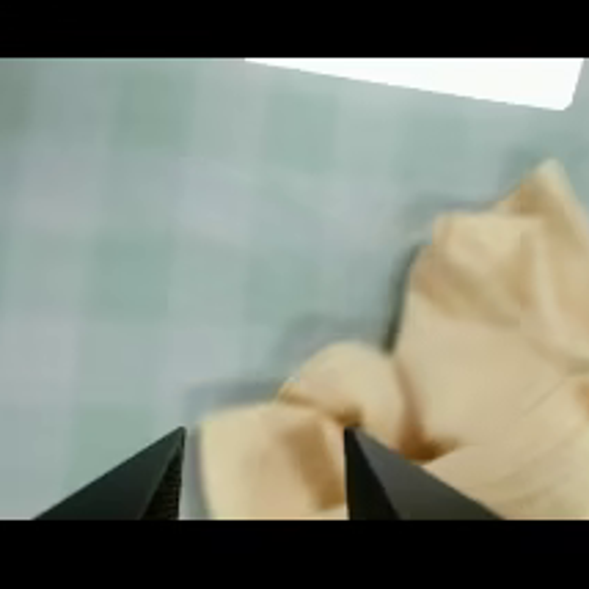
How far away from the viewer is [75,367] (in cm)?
30.7

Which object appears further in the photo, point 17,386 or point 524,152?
point 524,152

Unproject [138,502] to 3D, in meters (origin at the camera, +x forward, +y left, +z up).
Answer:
(0.138, 0.035, -0.047)

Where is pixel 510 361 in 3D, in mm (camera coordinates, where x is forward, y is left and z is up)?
(362, -122, -38)

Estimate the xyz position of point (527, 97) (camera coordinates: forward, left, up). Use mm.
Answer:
(417, -147, 125)

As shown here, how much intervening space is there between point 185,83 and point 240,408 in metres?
0.179

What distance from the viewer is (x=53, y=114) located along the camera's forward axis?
32.3 centimetres

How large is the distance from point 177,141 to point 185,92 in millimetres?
29

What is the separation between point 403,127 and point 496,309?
0.120m

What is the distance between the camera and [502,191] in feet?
1.306

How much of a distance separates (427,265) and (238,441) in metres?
0.148

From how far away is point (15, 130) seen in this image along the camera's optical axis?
31.6 cm

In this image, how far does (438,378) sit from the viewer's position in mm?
348

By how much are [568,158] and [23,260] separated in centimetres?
33.4

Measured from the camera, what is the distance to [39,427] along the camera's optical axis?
0.297 metres

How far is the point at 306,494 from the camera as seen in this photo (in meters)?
0.316

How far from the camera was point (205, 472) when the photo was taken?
308mm

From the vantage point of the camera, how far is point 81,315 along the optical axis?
31.1cm

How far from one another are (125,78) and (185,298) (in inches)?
4.81
